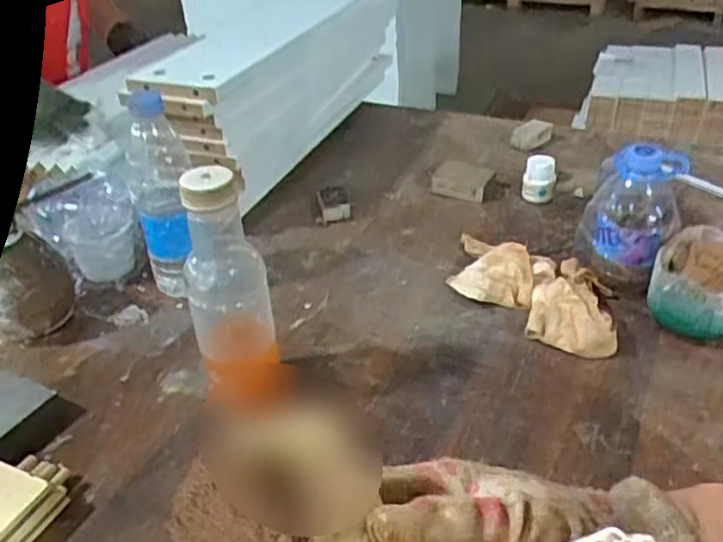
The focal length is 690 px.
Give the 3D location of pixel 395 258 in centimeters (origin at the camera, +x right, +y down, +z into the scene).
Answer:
(3.7, -1.4, 76.0)

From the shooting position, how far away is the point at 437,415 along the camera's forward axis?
0.57 m

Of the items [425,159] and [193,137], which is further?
[425,159]

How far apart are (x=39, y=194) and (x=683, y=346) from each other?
0.64 metres

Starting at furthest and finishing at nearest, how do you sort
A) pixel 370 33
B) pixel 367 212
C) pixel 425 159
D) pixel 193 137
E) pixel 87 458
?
1. pixel 370 33
2. pixel 425 159
3. pixel 367 212
4. pixel 193 137
5. pixel 87 458

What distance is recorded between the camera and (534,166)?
2.735 feet

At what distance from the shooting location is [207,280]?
53.3cm

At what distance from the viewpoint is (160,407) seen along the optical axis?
0.59m

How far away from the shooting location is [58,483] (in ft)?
1.70

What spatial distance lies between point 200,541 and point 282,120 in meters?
0.68

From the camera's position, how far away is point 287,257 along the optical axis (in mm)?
769

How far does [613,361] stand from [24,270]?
53.4cm

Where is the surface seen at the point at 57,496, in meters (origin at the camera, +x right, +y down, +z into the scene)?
(-0.219, 0.163, 0.499)

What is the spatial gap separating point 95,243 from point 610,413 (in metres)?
0.52

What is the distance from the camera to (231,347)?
555 mm

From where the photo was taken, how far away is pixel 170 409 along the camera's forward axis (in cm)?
58.5

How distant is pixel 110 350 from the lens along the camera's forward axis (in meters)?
0.65

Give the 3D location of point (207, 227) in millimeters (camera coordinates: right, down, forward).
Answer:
(-112, -32, 503)

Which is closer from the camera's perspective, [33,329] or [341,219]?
[33,329]

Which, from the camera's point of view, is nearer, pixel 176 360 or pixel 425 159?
pixel 176 360

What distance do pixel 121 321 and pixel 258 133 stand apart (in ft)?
0.95

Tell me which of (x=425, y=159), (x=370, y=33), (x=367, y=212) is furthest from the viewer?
(x=370, y=33)

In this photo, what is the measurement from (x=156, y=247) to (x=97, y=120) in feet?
0.92
